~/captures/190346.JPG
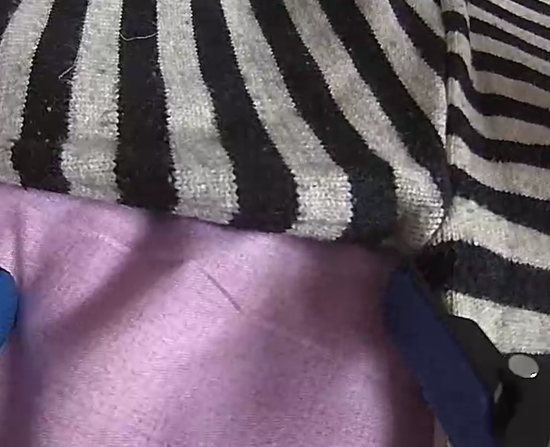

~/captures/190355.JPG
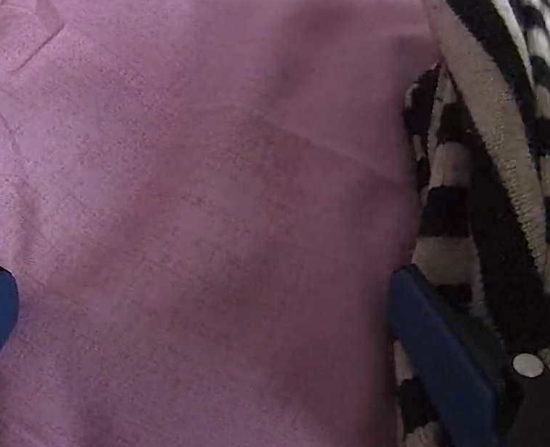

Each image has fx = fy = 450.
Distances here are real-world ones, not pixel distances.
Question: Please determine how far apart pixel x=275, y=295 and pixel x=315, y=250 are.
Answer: 0.018 meters.

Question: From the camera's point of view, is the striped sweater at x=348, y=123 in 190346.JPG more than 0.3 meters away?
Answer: No.

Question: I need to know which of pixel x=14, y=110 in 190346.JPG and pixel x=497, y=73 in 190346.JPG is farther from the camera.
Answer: Pixel x=497, y=73 in 190346.JPG.

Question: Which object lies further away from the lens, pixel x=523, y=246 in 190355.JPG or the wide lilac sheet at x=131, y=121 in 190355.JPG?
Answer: The wide lilac sheet at x=131, y=121 in 190355.JPG.

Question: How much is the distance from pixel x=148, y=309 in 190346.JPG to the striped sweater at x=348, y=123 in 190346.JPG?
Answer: 0.080 meters.

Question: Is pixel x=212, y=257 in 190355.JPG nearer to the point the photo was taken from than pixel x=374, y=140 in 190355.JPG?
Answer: Yes.

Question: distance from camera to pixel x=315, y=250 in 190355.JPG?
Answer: 0.127 meters.

